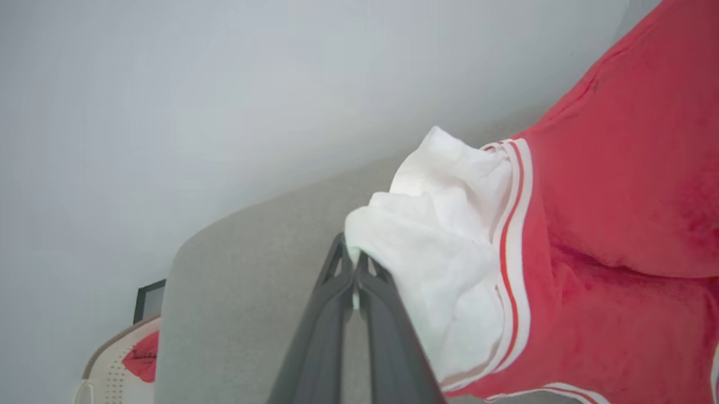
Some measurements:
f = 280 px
Q1. From where this photo was taken, how far away is the spot at pixel (383,91) (millimeters)?
A1. 503 millimetres

Q2. Let me know the depth of the spot at pixel (328,50). Answer in millimeters.
A2. 422 millimetres

Q3. Along the viewing direction, how far away is the spot at pixel (297,207) (millimeters)?
A3. 421 millimetres

Q4. Quick check: how far is the spot at pixel (476,18) from the spot at pixel (328,50) (millimeters)?
A4. 255 millimetres

